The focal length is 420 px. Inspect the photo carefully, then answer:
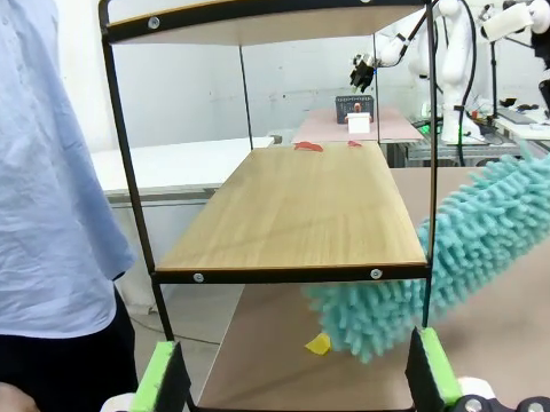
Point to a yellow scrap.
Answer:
(317, 342)

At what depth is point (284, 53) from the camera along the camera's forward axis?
342.1 cm

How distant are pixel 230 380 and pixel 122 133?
0.27m

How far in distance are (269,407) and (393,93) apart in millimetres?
3079

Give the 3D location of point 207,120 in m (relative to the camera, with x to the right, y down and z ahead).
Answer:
(-0.553, -0.711, 3.375)

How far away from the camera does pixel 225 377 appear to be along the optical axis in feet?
1.33

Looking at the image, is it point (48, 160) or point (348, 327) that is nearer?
point (348, 327)

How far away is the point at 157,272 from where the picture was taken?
30.0 cm

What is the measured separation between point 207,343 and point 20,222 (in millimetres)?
1519

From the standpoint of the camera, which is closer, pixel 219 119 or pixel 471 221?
pixel 471 221

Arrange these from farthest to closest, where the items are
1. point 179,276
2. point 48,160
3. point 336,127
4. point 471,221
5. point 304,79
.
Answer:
1. point 304,79
2. point 336,127
3. point 48,160
4. point 471,221
5. point 179,276

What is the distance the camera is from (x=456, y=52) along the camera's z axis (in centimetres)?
168.7

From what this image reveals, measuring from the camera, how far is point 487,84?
2.61m

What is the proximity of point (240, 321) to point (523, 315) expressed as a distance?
0.35 metres

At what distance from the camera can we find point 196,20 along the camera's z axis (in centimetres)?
23.2

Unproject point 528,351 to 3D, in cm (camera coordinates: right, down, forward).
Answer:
(27.8, 15.6, 37.4)

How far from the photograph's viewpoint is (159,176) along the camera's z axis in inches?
47.88

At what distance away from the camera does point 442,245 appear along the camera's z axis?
0.36m
